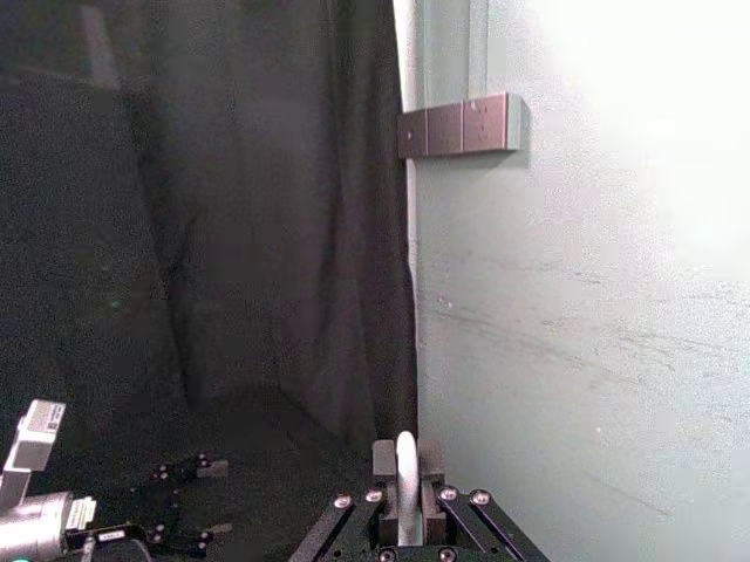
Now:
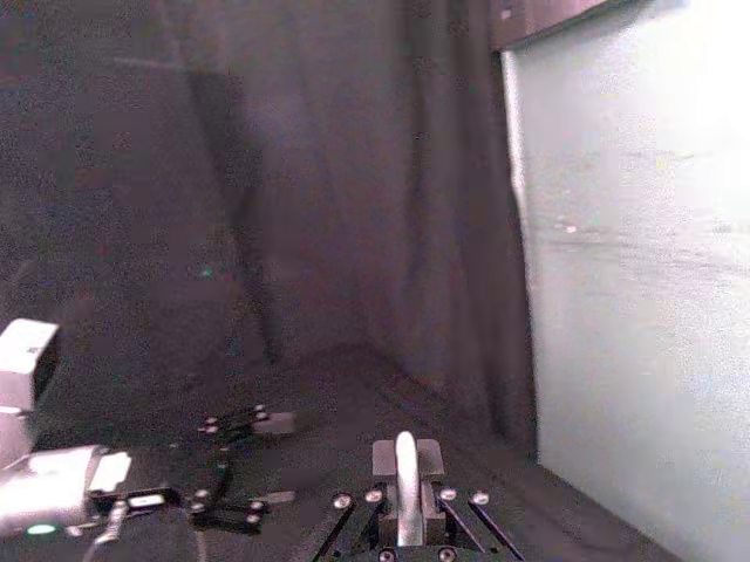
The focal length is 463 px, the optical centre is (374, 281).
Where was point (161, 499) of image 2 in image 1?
[123, 534]
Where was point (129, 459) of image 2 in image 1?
[94, 502]
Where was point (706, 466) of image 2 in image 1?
[533, 493]
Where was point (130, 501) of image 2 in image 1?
[99, 537]
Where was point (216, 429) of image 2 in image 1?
[167, 475]
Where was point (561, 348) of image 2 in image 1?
[439, 397]
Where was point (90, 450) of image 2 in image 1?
[64, 496]
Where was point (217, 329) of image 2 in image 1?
[140, 373]
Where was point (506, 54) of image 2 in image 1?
[410, 162]
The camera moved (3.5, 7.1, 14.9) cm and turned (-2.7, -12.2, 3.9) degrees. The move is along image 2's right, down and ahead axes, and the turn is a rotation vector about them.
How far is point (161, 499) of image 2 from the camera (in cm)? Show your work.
Match in image 1: (123, 534)
Lens distortion: small
Corrected for the turn = (123, 534) rotated by (2.7, 12.2, -3.9) degrees = (258, 499)
Parallax in x = 258 - 161 = 97 px
Pixels from centre = 258 - 374 = -116 px
Depth = (focal length * move right - pixels from centre * move ahead) / parallax = (463 * 3.5 - (-116) * 14.9) / 97 = (1620.5 - (-1728.4)) / 97 = 3348.9 / 97 = 34.5 cm
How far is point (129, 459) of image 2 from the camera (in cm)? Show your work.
Match in image 1: (94, 502)
Lens distortion: small
Corrected for the turn = (94, 502) rotated by (2.7, 12.2, -3.9) degrees = (232, 470)
Parallax in x = 232 - 129 = 103 px
Pixels from centre = 232 - 374 = -142 px
Depth = (focal length * move right - pixels from centre * move ahead) / parallax = (463 * 3.5 - (-142) * 14.9) / 103 = (1620.5 - (-2115.8)) / 103 = 3736.3 / 103 = 36.3 cm
